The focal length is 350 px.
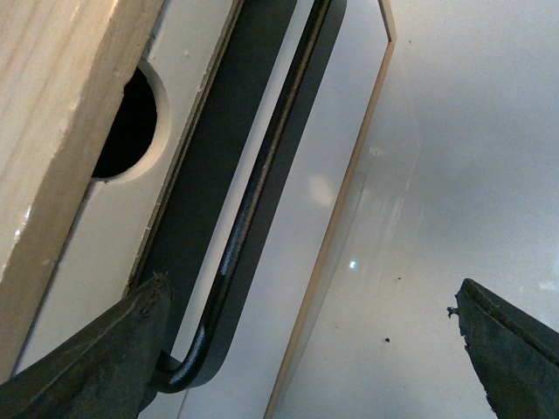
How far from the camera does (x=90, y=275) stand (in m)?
0.106

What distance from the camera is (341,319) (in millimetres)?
264

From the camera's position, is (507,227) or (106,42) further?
(507,227)

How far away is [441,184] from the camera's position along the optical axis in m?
0.255

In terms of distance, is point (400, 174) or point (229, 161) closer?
point (229, 161)

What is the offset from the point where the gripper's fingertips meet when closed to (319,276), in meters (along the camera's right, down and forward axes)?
(0.023, 0.028, 0.178)

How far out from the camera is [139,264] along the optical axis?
0.118 m

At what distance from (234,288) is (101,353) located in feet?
0.141

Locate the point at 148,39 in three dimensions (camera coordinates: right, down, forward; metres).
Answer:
(-0.039, -0.051, 0.102)

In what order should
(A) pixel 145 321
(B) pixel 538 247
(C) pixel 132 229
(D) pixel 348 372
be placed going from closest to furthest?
1. (A) pixel 145 321
2. (C) pixel 132 229
3. (B) pixel 538 247
4. (D) pixel 348 372

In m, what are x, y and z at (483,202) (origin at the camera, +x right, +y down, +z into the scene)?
(0.141, -0.008, 0.239)

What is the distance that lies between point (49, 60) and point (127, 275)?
68 millimetres

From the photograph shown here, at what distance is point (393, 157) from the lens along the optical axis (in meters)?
0.277

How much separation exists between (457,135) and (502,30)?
0.090 metres

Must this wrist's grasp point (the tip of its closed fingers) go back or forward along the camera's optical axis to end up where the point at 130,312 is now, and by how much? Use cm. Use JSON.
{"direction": "back", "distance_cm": 2.1}

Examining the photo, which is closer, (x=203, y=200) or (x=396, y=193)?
(x=203, y=200)

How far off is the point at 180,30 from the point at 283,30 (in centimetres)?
4.2

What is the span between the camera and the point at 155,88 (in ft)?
0.372

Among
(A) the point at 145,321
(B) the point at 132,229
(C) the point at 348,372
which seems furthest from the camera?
(C) the point at 348,372

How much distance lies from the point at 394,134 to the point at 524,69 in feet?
0.324

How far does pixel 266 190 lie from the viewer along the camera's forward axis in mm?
108

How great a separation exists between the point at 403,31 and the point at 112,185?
0.962ft

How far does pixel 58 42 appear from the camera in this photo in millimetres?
98

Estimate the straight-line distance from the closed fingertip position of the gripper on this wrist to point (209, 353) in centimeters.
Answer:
3.6

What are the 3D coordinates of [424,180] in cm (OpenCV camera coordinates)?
(10.9, -2.6, 26.1)

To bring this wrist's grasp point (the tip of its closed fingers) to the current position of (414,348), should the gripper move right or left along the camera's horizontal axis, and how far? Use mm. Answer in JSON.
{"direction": "right", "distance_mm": 83}

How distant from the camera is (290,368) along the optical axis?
27.4 cm
